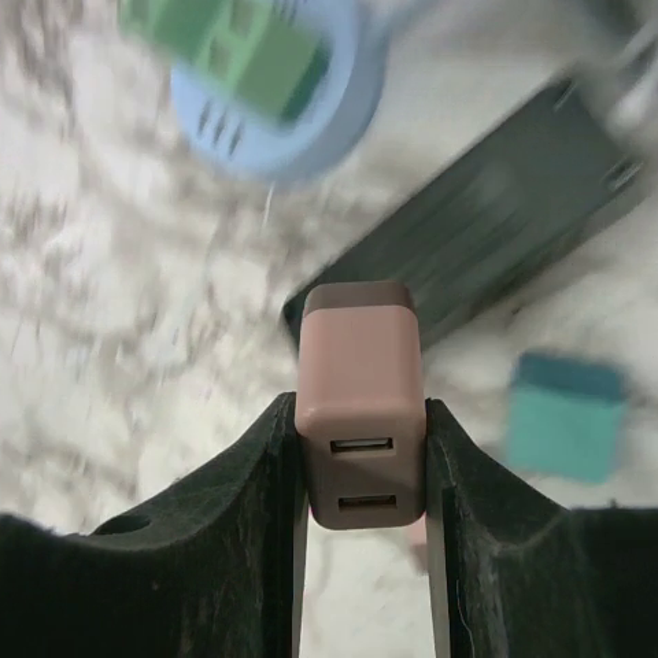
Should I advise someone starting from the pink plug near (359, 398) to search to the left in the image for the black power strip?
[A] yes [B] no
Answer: B
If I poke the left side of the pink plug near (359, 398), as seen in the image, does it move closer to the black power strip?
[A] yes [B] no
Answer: A
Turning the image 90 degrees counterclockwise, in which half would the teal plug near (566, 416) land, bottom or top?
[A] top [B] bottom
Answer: A
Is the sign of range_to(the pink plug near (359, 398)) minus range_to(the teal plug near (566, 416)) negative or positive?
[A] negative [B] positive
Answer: A
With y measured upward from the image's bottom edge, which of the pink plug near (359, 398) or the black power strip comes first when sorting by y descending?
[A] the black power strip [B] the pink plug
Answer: A
